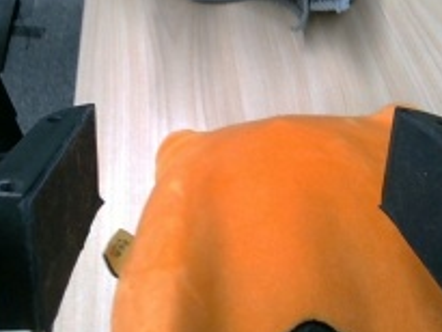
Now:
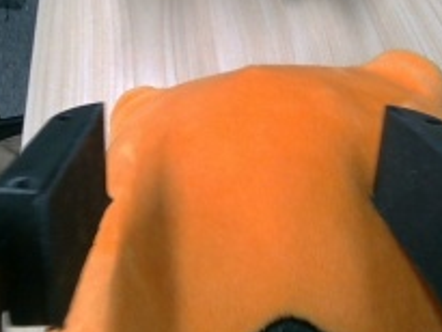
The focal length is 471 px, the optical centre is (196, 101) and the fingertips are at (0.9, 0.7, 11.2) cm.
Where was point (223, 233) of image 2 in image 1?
[260, 256]
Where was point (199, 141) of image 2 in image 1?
[237, 181]
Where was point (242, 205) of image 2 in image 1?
[275, 235]
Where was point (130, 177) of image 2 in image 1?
[180, 209]
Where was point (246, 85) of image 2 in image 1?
[274, 132]
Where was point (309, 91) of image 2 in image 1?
[328, 140]
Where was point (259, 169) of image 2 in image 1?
[288, 204]
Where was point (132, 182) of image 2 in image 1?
[183, 213]
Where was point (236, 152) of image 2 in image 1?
[268, 191]
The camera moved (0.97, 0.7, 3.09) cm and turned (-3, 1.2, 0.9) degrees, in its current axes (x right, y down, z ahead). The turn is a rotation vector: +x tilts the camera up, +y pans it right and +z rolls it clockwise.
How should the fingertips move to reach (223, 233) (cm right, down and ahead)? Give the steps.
Match in image 1: (260, 256)
Lens distortion: small
Without the rotation = (260, 256) rotated by (3, -1.2, -0.9) degrees = (251, 228)
Parallax in x = 251 - 223 = 28 px
Pixels from centre = 251 - 196 = 55 px
Depth = (focal length * move right - pixels from centre * move ahead) / parallax = (471 * 0.97 - 55 * 3.09) / 28 = (456.87 - 169.95) / 28 = 286.92 / 28 = 10.2 cm
Right of the camera = (x - centre x) * depth / focal length = (223 - 196) * 10.2 / 471 = 0.6 cm
Down from the camera = (y - centre y) * depth / focal length = (233 - 101) * 10.2 / 471 = 2.9 cm
Offset = (right, down, depth) - fingertips = (0.6, 2.9, 10.2) - (0.9, 0.7, 11.2) = (-0.3, 2.2, -1.0) cm
If I closed now, would that point be between the fingertips? no
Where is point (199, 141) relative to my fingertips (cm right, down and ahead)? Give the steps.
Match in image 1: (237, 181)
Lens distortion: small
Without the rotation = (237, 181) rotated by (3, -1.2, -0.9) degrees = (228, 155)
Parallax in x = 228 - 199 = 29 px
Pixels from centre = 228 - 196 = 32 px
Depth = (focal length * move right - pixels from centre * move ahead) / parallax = (471 * 0.97 - 32 * 3.09) / 29 = (456.87 - 98.88) / 29 = 357.99 / 29 = 12.3 cm
Right of the camera = (x - centre x) * depth / focal length = (199 - 196) * 12.3 / 471 = 0.1 cm
Down from the camera = (y - centre y) * depth / focal length = (141 - 101) * 12.3 / 471 = 1.0 cm
Offset = (right, down, depth) - fingertips = (0.1, 1.0, 12.3) - (0.9, 0.7, 11.2) = (-0.8, 0.3, 1.1) cm
If I closed now, would that point be between the fingertips? maybe
